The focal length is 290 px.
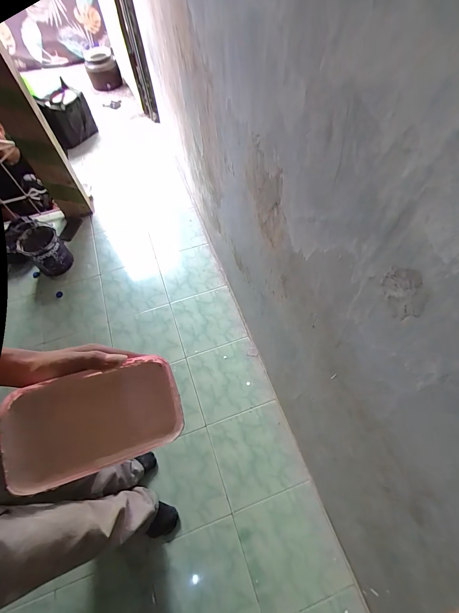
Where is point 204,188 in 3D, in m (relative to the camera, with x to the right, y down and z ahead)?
(-0.110, -0.522, 1.308)

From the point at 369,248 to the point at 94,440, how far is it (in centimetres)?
43.3

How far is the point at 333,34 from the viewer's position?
330 millimetres

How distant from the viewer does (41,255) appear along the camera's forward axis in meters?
1.38

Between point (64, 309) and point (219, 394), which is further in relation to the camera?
point (64, 309)

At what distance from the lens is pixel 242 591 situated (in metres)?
0.91

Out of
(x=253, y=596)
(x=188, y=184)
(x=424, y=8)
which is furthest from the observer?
(x=188, y=184)

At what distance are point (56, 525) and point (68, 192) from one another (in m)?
1.48

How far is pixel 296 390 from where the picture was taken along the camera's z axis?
2.999ft

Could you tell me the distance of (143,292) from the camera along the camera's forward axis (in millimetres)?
1443

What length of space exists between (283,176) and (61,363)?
0.47m

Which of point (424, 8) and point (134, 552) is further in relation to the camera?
point (134, 552)

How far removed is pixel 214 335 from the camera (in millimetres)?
1347

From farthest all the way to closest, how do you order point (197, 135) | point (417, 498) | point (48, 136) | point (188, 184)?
point (188, 184) → point (48, 136) → point (197, 135) → point (417, 498)

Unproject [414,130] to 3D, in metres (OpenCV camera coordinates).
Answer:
(0.171, -0.162, 0.272)

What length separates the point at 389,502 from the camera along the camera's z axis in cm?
53.5

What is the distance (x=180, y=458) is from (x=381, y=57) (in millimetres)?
1192

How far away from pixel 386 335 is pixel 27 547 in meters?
0.65

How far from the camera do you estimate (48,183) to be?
1.49 meters

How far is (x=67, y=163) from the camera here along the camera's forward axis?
5.010ft

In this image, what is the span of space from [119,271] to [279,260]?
3.405 feet

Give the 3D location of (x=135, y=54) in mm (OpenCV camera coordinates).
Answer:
(-586, -1568, 1831)

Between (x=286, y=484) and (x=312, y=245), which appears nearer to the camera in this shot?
(x=312, y=245)
